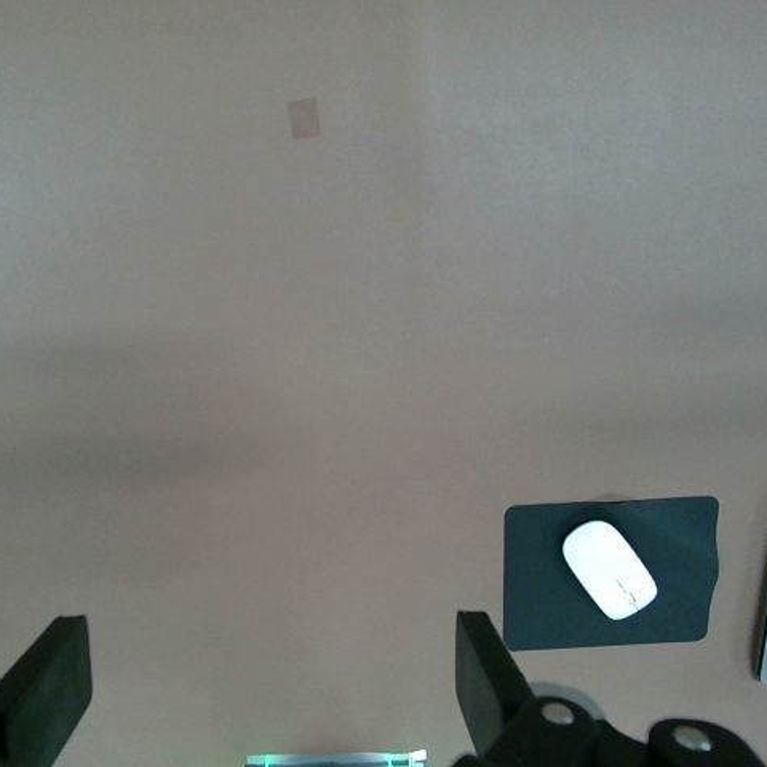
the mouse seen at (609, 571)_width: 5.9 centimeters.
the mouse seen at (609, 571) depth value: 58.5 centimeters.
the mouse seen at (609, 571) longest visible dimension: 9.4 centimeters.
